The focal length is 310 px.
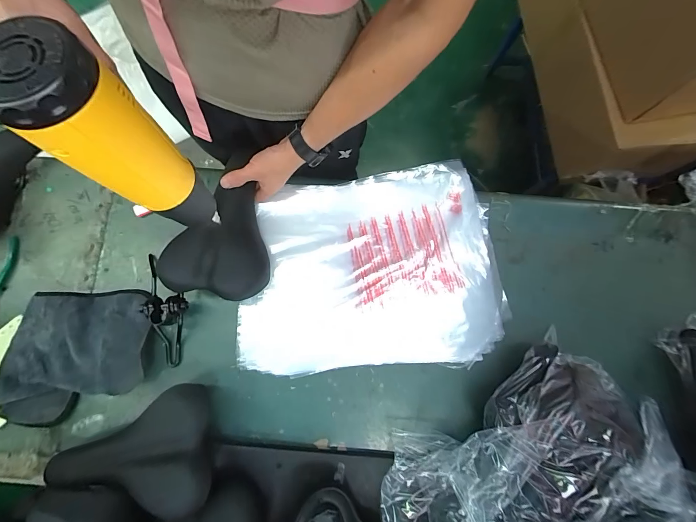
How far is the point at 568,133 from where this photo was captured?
84.1 cm

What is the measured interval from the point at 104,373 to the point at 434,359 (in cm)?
51.7

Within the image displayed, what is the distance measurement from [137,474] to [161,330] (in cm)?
20.0

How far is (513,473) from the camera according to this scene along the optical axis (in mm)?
371

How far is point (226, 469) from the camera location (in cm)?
45.8

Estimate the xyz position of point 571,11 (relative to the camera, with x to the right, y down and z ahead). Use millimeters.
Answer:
(597, -665, 820)

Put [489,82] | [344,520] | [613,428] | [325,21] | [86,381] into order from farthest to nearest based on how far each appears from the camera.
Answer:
[489,82], [86,381], [344,520], [613,428], [325,21]

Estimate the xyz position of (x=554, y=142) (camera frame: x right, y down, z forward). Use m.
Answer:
(0.596, -0.344, 0.887)

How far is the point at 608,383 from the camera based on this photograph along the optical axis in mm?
401

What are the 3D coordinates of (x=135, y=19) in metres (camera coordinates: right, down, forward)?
(-0.243, -0.278, 0.353)

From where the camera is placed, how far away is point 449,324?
51.6cm

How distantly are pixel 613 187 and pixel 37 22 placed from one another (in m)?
1.032

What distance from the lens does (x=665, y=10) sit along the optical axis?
0.619m

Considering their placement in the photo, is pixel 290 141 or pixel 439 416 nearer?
pixel 290 141

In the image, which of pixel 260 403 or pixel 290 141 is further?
pixel 260 403

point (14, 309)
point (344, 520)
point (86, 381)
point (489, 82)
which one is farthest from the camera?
point (489, 82)

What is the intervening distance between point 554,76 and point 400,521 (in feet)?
3.681

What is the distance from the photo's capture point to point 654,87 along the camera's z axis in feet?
1.975

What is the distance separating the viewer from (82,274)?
526 mm

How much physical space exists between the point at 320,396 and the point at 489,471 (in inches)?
10.02

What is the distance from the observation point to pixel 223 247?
45.9 cm

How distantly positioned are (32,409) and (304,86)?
62.3 centimetres
